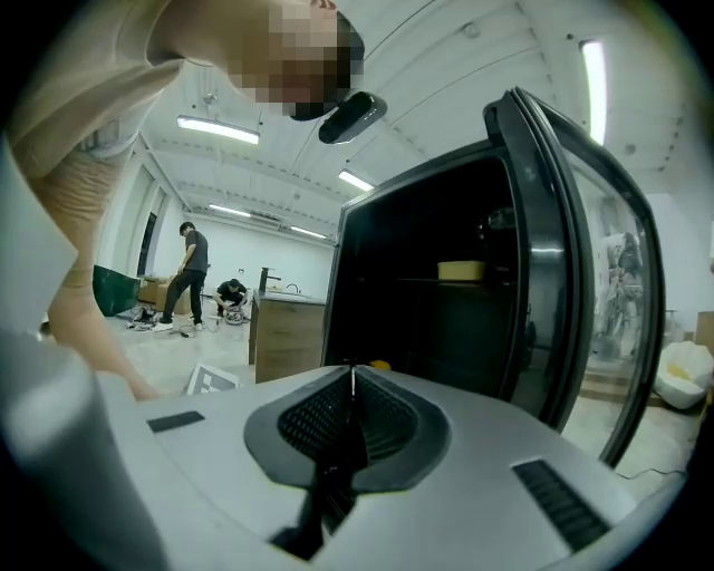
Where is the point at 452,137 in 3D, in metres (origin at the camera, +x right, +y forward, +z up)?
(1.127, 1.488, 1.715)

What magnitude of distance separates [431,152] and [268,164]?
254.5cm

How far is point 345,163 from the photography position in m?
2.280

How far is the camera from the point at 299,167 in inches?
95.94

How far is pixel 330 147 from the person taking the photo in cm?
198.3

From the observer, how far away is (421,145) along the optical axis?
1.732 m

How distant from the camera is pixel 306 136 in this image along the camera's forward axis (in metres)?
1.783

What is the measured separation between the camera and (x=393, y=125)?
1517 millimetres

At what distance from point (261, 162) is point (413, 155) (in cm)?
240.0

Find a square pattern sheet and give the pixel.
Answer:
[213, 380]

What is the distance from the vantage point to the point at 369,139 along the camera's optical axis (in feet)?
5.842

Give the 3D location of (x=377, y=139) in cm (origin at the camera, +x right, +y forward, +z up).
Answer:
(25.7, 176.1, 179.3)

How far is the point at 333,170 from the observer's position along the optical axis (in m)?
2.473
